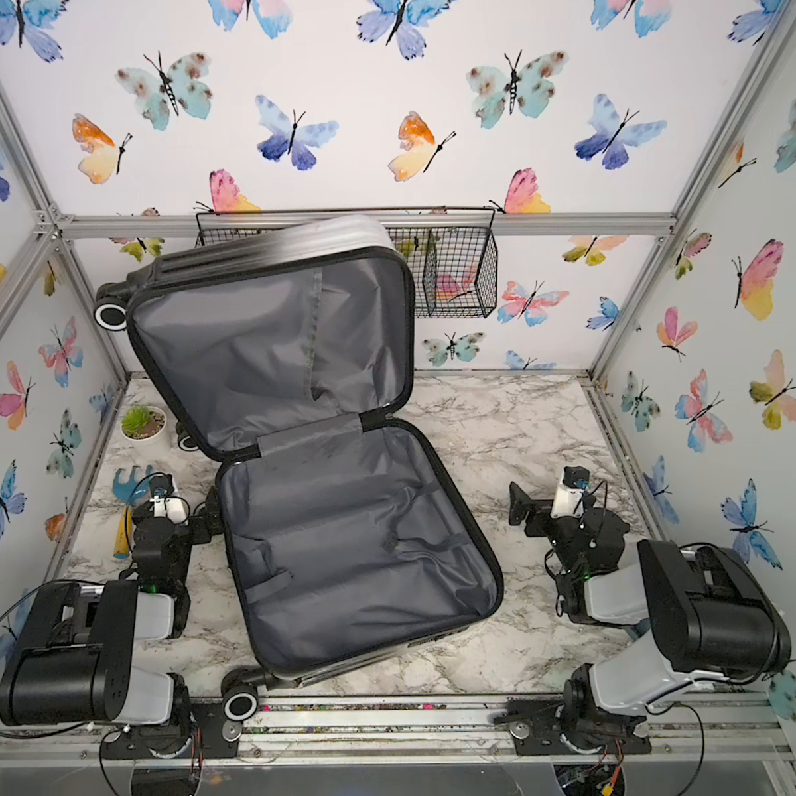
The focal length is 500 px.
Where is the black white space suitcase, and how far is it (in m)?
(348, 529), 0.949 m
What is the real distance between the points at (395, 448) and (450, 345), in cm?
34.9
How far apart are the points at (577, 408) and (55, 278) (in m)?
1.17
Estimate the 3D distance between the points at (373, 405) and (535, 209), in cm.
48.6
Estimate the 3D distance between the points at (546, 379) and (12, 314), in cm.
112.3
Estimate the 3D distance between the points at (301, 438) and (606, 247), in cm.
72.8
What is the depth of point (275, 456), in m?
0.96
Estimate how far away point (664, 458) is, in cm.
103.6
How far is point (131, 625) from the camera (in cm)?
49.1
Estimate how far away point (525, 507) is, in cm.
84.8
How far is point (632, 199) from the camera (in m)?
0.94
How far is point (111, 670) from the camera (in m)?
0.44
